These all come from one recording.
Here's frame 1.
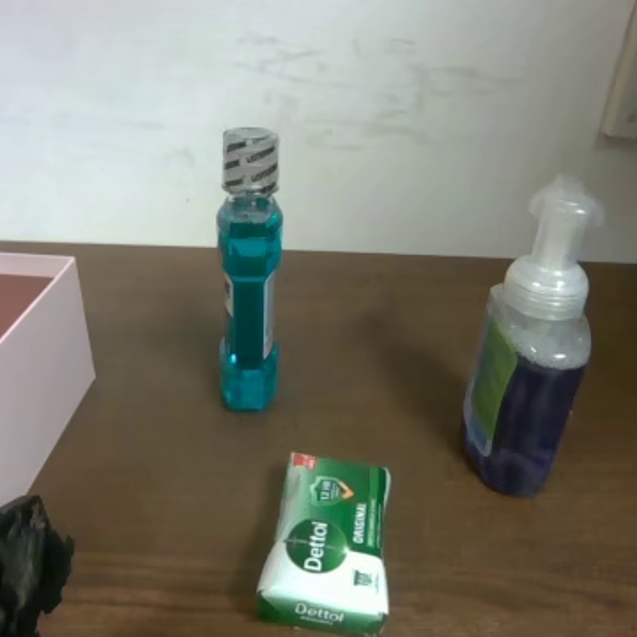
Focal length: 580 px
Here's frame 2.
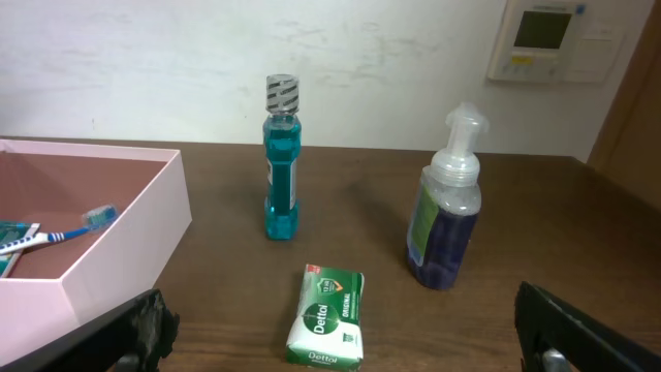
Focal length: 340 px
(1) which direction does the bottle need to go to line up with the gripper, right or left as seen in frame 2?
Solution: left
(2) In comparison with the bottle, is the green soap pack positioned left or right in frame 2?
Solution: left
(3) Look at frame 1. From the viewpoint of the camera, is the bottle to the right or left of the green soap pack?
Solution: right
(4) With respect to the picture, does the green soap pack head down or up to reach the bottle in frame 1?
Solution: up
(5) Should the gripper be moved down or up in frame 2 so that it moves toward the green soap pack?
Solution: down
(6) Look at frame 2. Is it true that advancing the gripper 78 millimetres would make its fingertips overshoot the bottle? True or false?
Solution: false
